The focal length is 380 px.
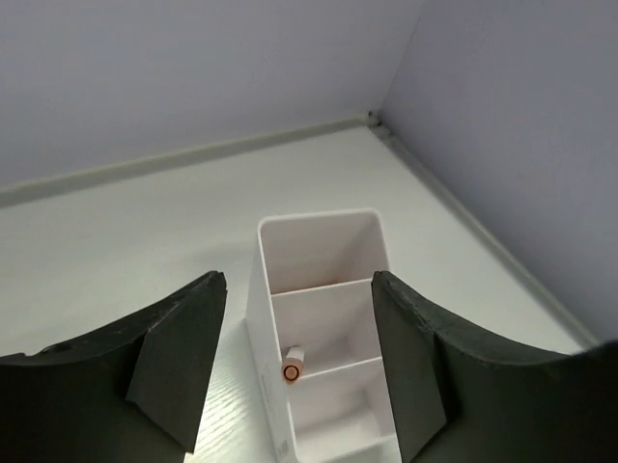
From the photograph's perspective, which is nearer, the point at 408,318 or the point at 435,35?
the point at 408,318

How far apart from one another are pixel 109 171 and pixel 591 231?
0.567 meters

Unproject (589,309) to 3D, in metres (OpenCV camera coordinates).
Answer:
(0.345, 0.089, 0.464)

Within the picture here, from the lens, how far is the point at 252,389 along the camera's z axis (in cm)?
31.5

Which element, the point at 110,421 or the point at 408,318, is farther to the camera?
the point at 408,318

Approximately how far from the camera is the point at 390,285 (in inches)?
4.88

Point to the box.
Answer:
[265, 359]

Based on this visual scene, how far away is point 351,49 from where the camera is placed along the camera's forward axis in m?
0.523

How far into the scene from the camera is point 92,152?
42.6 cm

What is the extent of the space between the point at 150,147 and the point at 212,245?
0.166 metres

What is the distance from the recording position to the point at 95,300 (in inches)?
13.02

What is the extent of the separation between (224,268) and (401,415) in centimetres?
29.7

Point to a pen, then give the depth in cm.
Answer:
[293, 367], 23.5 cm

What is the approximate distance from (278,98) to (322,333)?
0.344 meters

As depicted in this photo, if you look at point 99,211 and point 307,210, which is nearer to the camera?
point 99,211

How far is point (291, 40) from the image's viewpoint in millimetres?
460

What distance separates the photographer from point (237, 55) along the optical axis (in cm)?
43.6

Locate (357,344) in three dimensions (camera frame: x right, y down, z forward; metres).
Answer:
(0.040, 0.093, 0.326)

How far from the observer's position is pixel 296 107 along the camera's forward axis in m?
0.550
